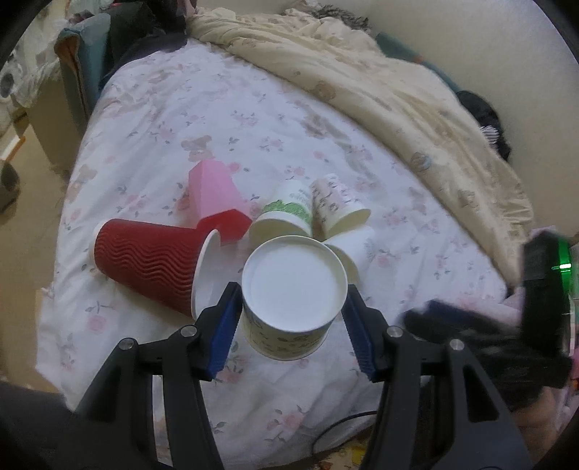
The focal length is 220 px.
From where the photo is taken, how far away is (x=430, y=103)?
56.9 cm

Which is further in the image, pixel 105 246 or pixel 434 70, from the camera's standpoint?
pixel 434 70

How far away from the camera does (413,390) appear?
0.044 m

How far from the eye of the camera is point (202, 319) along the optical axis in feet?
0.271

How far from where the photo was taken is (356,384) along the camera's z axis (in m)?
0.203

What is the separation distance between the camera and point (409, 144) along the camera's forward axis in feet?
1.400

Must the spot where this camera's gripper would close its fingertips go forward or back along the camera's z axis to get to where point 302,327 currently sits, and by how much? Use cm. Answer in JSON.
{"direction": "back", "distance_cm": 4.1}

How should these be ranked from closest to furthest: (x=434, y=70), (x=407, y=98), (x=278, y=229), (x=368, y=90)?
(x=278, y=229) → (x=368, y=90) → (x=407, y=98) → (x=434, y=70)

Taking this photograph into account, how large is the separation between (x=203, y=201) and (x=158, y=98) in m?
0.319

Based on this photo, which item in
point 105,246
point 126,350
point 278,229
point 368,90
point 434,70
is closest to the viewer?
point 126,350

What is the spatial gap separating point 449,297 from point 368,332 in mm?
342

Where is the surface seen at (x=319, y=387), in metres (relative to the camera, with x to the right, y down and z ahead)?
(0.031, 0.168, 0.196)

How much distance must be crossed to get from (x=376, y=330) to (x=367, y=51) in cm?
134.6

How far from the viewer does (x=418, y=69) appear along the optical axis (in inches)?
25.32

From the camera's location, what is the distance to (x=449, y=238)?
382 mm

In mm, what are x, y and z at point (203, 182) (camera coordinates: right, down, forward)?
(-98, -55, 231)

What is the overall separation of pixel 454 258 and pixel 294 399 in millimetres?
386

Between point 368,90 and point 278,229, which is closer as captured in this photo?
point 278,229

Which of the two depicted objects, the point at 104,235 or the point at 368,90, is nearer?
the point at 104,235

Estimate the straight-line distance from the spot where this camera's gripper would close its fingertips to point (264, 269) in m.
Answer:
0.032

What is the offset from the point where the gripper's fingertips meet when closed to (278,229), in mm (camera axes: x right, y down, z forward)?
(-13, -38, 103)

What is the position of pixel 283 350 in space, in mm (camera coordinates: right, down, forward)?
(-4, 66, 111)

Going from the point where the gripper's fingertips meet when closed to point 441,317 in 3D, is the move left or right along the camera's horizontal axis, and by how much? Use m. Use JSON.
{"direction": "right", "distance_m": 0.150}

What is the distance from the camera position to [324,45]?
2.013 ft

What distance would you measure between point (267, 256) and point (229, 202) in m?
0.127

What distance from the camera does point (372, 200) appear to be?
1.241ft

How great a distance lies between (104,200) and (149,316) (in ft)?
0.530
